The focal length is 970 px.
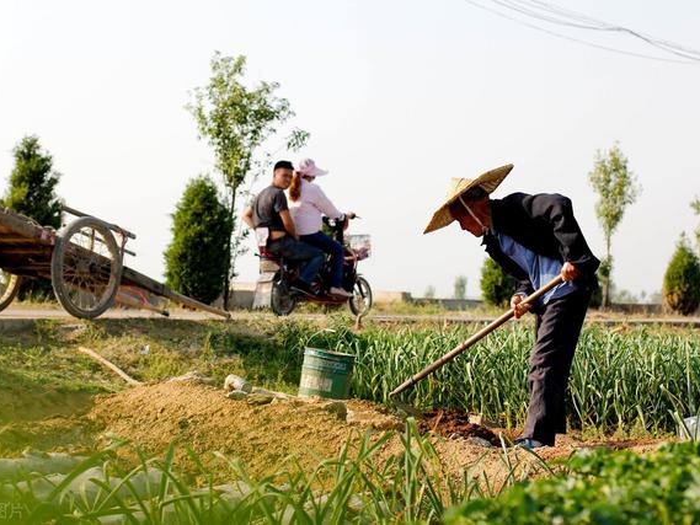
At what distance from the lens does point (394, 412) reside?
6.67m

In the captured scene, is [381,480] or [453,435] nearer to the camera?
[381,480]

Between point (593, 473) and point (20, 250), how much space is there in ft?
24.0

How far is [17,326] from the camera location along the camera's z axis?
28.2 ft

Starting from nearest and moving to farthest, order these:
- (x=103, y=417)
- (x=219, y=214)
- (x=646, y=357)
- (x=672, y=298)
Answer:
(x=103, y=417), (x=646, y=357), (x=219, y=214), (x=672, y=298)

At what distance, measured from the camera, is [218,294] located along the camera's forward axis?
15.9 metres

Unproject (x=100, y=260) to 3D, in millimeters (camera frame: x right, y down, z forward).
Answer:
(-2232, -22, 8634)

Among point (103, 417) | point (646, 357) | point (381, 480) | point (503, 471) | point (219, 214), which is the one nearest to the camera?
point (381, 480)

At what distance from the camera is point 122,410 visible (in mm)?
5168

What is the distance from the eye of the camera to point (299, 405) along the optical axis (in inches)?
193

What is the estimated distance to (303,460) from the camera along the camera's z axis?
13.3 ft

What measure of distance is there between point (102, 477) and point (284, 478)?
93cm

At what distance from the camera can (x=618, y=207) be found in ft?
76.7

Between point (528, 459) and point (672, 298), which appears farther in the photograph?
point (672, 298)

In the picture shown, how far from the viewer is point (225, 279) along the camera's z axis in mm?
16103

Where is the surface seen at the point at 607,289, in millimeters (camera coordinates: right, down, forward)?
(5929, 624, 22316)

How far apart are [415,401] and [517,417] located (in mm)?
812

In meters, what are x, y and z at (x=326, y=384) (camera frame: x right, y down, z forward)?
(-0.15, 0.78, 6.23)

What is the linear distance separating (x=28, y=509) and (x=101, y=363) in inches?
215

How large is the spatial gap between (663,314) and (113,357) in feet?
59.9

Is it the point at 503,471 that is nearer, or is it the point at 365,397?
the point at 503,471

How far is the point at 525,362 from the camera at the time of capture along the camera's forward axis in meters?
6.93

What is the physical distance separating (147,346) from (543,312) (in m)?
4.15
